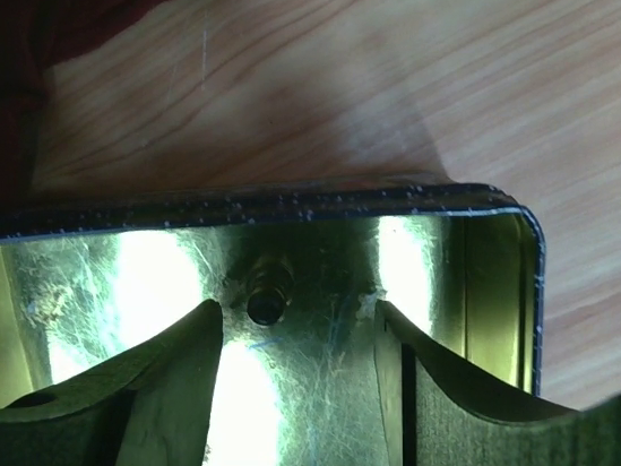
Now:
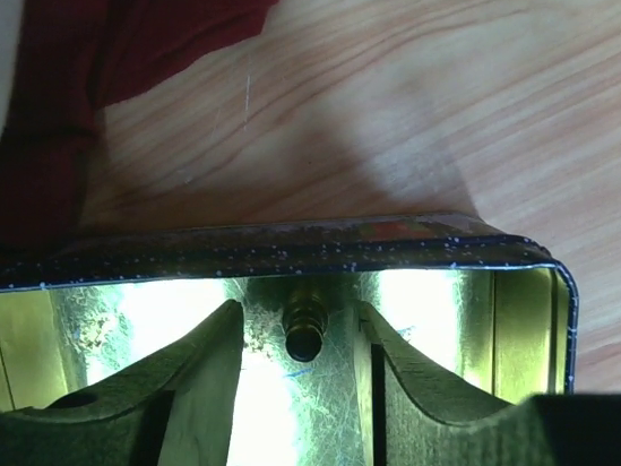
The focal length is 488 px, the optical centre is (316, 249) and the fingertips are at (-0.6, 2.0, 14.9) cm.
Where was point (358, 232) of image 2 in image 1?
[320, 188]
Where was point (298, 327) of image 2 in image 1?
[259, 290]
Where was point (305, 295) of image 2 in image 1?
[271, 260]
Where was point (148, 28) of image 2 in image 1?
out of view
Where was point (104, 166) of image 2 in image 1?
[55, 130]
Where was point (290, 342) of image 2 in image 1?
[251, 306]
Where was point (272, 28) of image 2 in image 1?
out of view
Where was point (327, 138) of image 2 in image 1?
[289, 96]
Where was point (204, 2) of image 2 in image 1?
out of view
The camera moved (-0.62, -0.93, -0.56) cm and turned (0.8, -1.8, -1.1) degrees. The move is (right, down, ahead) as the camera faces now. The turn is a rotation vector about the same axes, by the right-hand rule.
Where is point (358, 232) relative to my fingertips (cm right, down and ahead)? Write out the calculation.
In image 1: (320, 188)
Lens distortion: small
Corrected for the turn = (320, 188) rotated by (-0.8, 1.8, 1.1) degrees = (336, 195)
Shift in y = 195 - 232 = -37 px
Pixels from centre = 195 - 249 = -54 px
Depth = (focal length * move down - pixels from centre * move ahead) / shift = (488 * (-0.93) - (-54) * (-0.56)) / (-37) = (-453.84 - 30.24) / (-37) = -484.08 / (-37) = 13.1 cm
Right of the camera = (x - centre x) * depth / focal length = (358 - 316) * 13.1 / 488 = 1.1 cm
Down from the camera = (y - centre y) * depth / focal length = (232 - 249) * 13.1 / 488 = -0.5 cm
Offset = (right, down, depth) - fingertips = (1.1, -0.5, 13.1) - (-0.6, 2.0, 14.9) = (1.7, -2.5, -1.8) cm
Is that point where the fingertips would close? no
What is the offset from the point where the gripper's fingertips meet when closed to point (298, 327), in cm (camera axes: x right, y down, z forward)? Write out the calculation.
In image 1: (259, 290)
Lens distortion: small
Corrected for the turn = (259, 290) rotated by (-0.8, 1.8, 1.1) degrees = (274, 296)
Shift in y = 296 - 327 = -31 px
Pixels from centre = 296 - 249 = 47 px
Depth = (focal length * move down - pixels from centre * move ahead) / shift = (488 * (-0.93) - 47 * (-0.56)) / (-31) = (-453.84 - (-26.32)) / (-31) = -427.52 / (-31) = 13.8 cm
Right of the camera = (x - centre x) * depth / focal length = (298 - 316) * 13.8 / 488 = -0.5 cm
Down from the camera = (y - centre y) * depth / focal length = (327 - 249) * 13.8 / 488 = 2.2 cm
Offset = (right, down, depth) - fingertips = (-0.5, 2.2, 13.8) - (-0.6, 2.0, 14.9) = (0.1, 0.2, -1.1) cm
Is that point where the fingertips would close? yes
